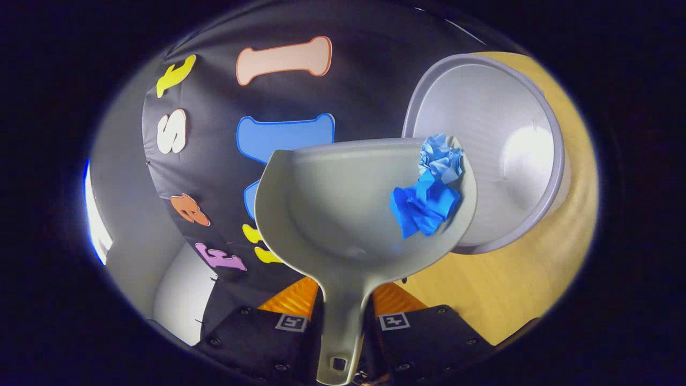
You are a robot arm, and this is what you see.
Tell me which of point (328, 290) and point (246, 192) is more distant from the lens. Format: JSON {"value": "point (246, 192)"}
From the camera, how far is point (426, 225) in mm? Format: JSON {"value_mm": 124}
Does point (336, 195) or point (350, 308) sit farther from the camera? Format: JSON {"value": "point (336, 195)"}
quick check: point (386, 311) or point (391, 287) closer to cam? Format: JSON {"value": "point (386, 311)"}
